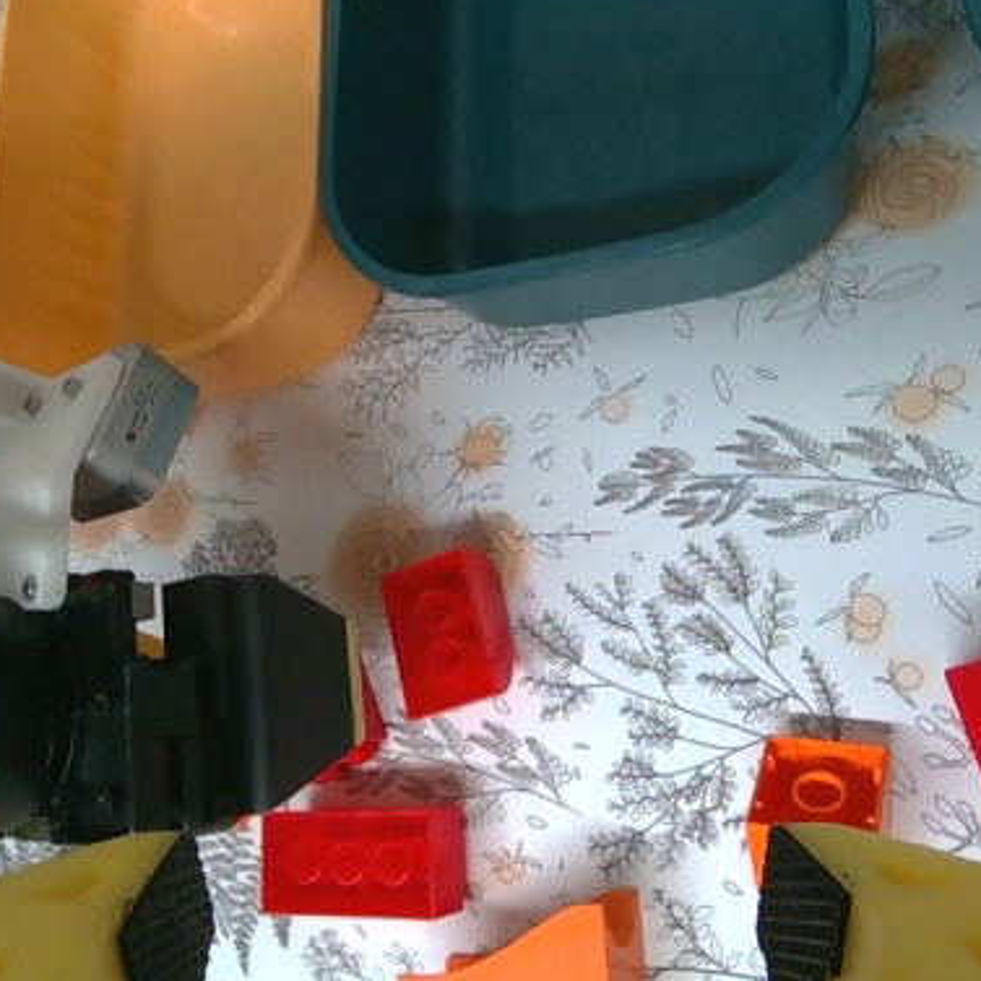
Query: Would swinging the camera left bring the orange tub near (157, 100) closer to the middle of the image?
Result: Yes.
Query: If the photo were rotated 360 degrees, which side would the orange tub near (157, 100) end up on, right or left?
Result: Left.
